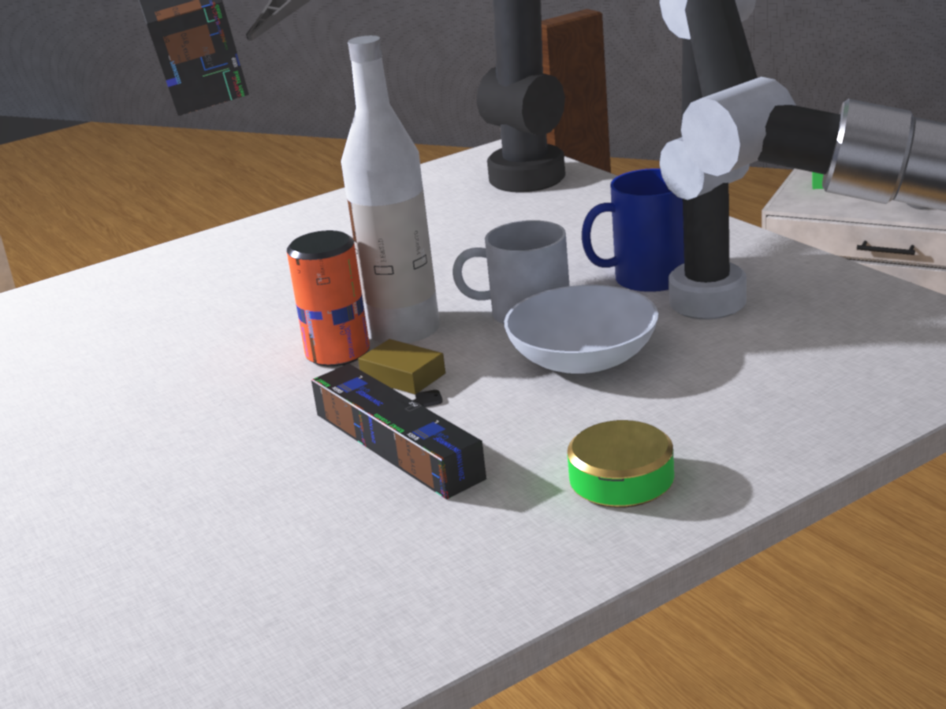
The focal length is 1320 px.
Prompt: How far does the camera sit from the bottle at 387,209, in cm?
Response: About 127 cm

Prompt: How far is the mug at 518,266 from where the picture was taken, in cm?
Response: About 131 cm

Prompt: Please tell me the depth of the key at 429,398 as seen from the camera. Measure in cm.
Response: About 122 cm

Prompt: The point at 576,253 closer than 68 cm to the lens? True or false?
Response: False

